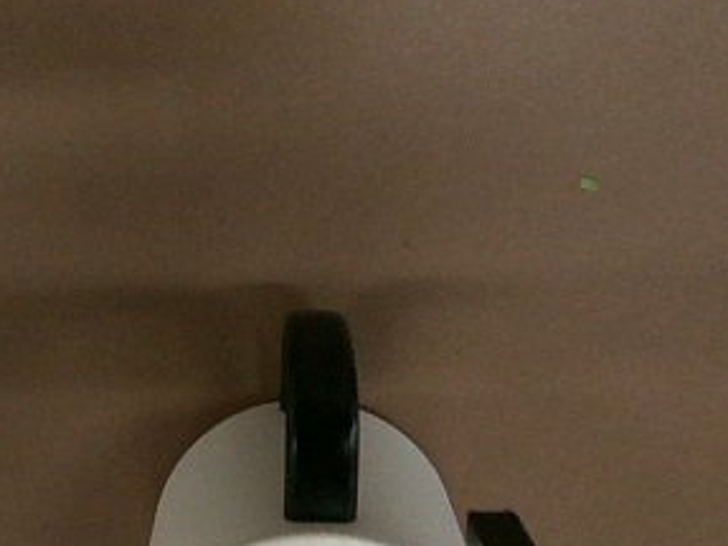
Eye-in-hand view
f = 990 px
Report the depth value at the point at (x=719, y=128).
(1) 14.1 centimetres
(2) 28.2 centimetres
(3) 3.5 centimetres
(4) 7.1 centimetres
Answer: 2
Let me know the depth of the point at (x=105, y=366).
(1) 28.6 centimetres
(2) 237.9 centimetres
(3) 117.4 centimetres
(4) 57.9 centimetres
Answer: 1
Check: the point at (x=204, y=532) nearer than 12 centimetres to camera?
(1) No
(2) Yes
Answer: 1
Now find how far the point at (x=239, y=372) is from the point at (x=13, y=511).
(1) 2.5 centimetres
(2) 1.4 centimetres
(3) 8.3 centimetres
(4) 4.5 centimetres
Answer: 3
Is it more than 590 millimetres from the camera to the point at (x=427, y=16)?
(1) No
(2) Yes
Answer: 1
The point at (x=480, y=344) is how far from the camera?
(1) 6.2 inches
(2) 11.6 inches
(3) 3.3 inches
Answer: 2
